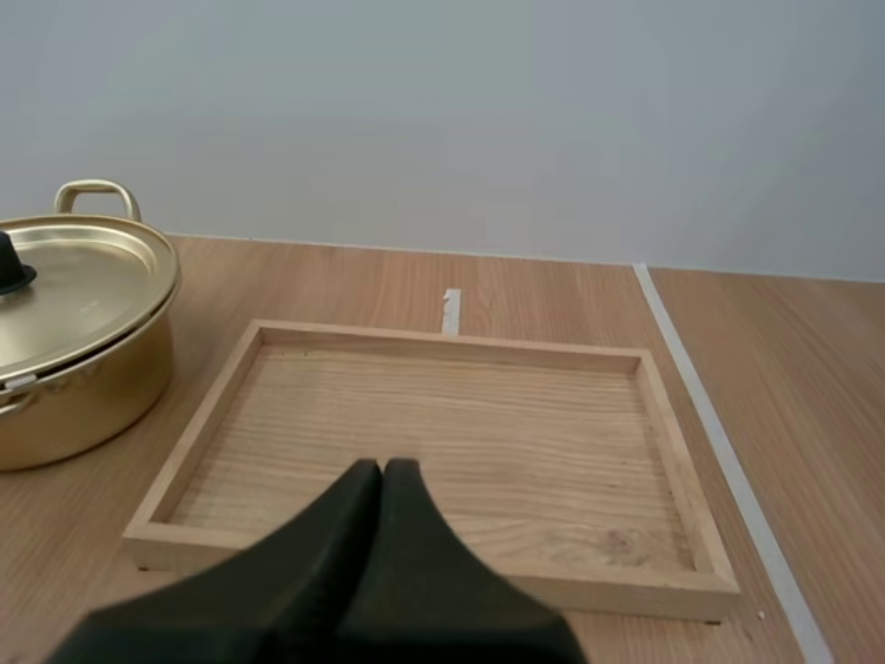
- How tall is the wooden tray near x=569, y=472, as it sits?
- Around 2.4 cm.
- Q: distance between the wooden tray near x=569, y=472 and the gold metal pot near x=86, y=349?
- Around 24.1 cm.
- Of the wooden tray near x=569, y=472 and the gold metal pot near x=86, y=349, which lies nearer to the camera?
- The gold metal pot.
